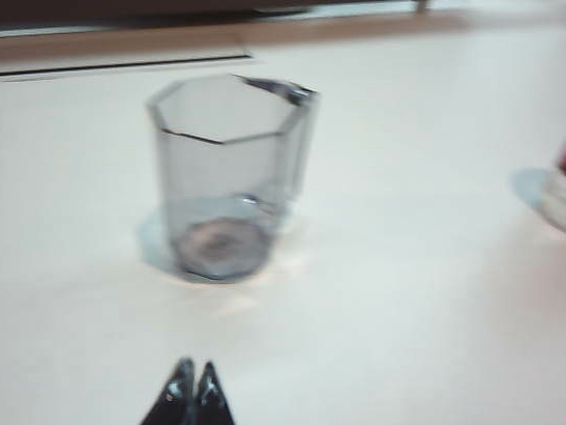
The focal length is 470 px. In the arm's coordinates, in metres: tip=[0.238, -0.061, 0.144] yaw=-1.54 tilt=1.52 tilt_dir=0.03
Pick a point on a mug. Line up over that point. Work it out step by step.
Mug: pixel (227, 175)
Spot straight below the gripper: below the picture
Gap right in the picture ≈ -0.001 m
Gap up in the picture ≈ 0.144 m
Picture right, in the arm's axes = (cos(yaw), sin(yaw)) = (cos(-1.54), sin(-1.54)) = (0.031, -1.000)
Picture up, in the arm's axes = (-sin(yaw), cos(yaw)) = (1.000, 0.031)
Move = gap right × picture right + gap up × picture up = -0.001 × (0.031, -1.000) + 0.144 × (1.000, 0.031) = (0.144, 0.005) m
Target = tip + move = (0.238, -0.061) + (0.144, 0.005) = (0.382, -0.056) m
Distance to move = √(0.144² + 0.005²) = 0.144 m
Lined up before the move (within 0.02 m)? 0.144 ≥ 0.02, so no
